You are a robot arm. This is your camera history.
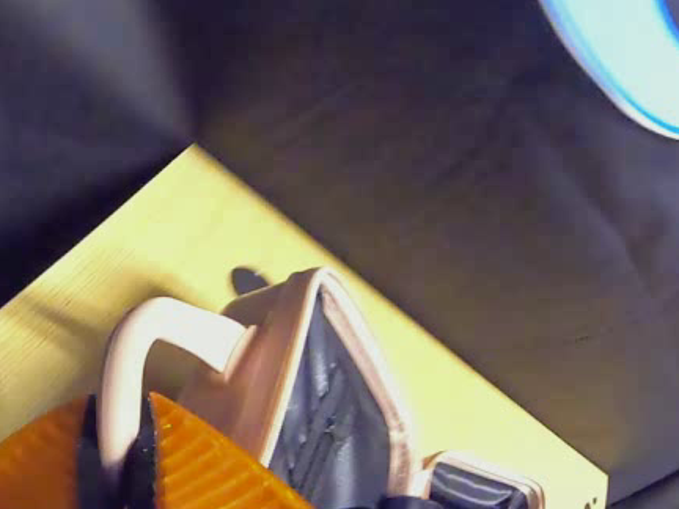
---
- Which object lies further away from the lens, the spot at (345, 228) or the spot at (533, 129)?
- the spot at (345, 228)
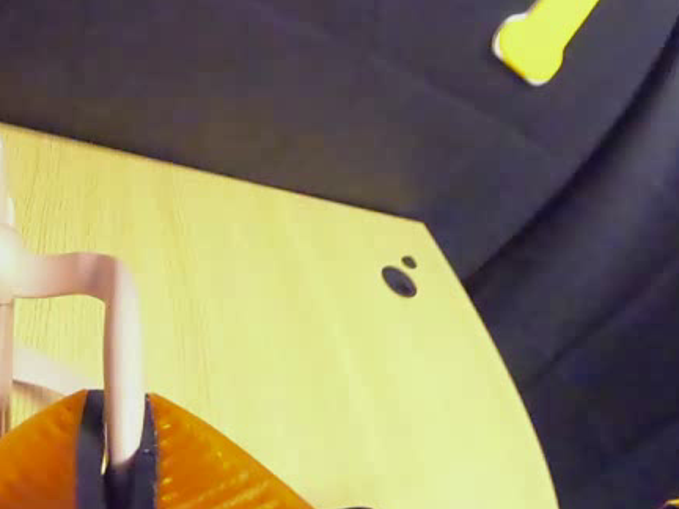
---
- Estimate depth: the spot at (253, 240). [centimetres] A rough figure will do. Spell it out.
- fifty-three centimetres
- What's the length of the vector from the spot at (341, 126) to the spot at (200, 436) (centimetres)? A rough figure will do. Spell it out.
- forty-seven centimetres
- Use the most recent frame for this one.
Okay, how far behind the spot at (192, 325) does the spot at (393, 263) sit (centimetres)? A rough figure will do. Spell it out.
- twenty-five centimetres
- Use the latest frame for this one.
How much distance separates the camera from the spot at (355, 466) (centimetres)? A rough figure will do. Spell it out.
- forty-three centimetres
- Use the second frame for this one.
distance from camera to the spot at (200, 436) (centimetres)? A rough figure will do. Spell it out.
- eleven centimetres
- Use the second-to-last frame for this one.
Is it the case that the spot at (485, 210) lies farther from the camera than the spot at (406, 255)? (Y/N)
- N
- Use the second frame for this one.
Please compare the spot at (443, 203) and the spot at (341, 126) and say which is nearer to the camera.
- the spot at (341, 126)
